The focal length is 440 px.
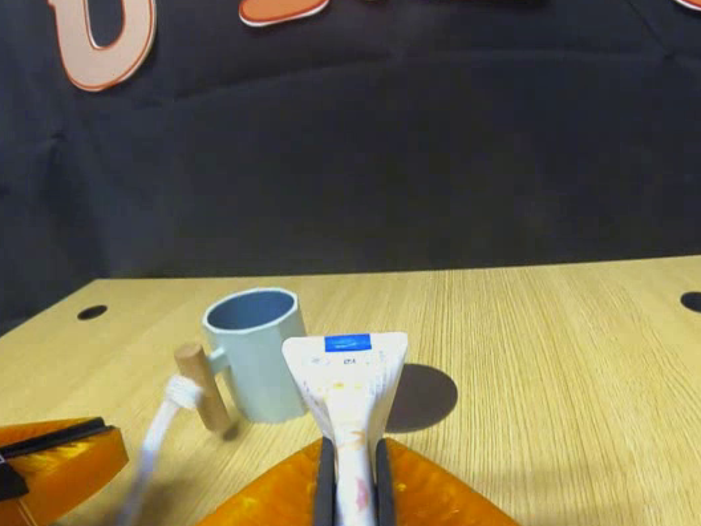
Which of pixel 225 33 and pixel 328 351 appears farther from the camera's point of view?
pixel 225 33

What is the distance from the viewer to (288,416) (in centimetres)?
28.8

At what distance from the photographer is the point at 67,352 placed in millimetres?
425

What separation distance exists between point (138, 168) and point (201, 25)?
0.837 ft

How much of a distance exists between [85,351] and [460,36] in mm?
572

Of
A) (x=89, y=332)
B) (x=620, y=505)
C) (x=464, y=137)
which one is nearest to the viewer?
(x=620, y=505)

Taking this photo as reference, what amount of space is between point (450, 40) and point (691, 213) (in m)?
0.352

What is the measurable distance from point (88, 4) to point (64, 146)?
0.939 feet

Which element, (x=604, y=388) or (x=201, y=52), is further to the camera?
(x=201, y=52)

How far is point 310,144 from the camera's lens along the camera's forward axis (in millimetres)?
469

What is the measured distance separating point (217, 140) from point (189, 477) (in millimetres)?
433

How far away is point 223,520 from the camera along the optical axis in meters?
0.085

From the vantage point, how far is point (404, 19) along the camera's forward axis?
36.4 cm

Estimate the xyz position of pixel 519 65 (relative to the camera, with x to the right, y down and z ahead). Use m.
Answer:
(0.170, -0.223, 0.358)

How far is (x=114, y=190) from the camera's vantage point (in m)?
0.597

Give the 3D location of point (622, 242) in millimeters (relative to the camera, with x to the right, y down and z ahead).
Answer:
(317, -27, 423)

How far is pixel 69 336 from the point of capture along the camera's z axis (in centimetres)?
46.6

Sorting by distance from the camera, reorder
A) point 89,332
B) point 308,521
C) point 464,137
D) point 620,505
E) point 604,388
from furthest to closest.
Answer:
point 89,332
point 464,137
point 604,388
point 620,505
point 308,521

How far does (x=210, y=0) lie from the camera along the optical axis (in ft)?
1.317

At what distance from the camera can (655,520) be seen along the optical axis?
139 millimetres

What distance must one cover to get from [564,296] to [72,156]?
0.767m

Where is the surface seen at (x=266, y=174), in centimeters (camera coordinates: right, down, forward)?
(-10.4, -12.3, 50.5)

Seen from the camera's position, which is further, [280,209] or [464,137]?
[280,209]
